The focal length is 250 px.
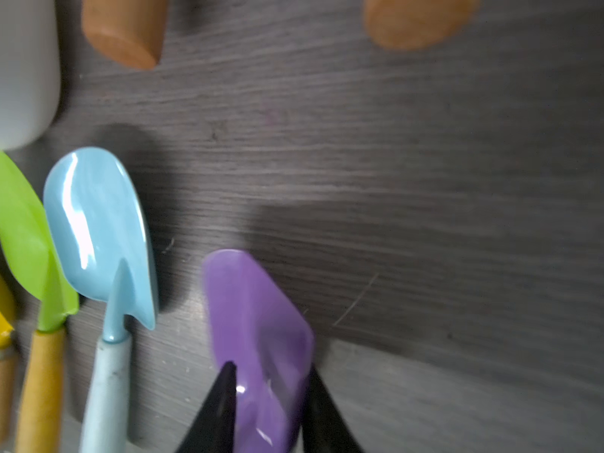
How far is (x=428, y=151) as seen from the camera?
0.087 meters

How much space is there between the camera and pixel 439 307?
9.6 centimetres

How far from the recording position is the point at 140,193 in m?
0.120

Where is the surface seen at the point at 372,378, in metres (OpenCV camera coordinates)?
(0.029, 0.059, 0.109)

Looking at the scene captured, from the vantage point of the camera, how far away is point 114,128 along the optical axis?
0.381 ft

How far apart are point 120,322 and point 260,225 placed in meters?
0.103

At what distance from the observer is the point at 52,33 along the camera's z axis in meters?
0.109

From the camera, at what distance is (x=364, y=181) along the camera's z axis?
0.305 feet

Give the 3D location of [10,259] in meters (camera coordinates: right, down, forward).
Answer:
(-0.207, 0.022, 0.156)

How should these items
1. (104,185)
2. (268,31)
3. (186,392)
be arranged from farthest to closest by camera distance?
(186,392), (104,185), (268,31)

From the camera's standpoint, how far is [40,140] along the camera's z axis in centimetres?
13.4

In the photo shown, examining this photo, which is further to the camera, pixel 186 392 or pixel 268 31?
pixel 186 392

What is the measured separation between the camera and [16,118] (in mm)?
103

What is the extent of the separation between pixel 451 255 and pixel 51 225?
0.187m

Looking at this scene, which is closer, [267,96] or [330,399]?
[330,399]

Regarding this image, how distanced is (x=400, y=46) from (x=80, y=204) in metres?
0.154

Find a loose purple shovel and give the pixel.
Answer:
[256, 314]

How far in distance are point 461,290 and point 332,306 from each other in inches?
1.78
